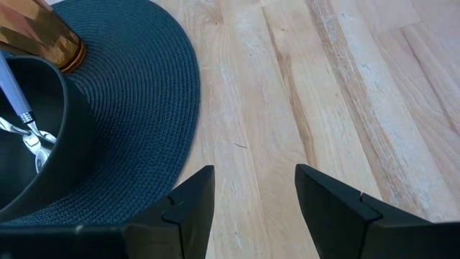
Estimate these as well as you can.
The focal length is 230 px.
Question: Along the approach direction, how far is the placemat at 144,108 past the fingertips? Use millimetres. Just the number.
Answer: 146

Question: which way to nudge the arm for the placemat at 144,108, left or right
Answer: left

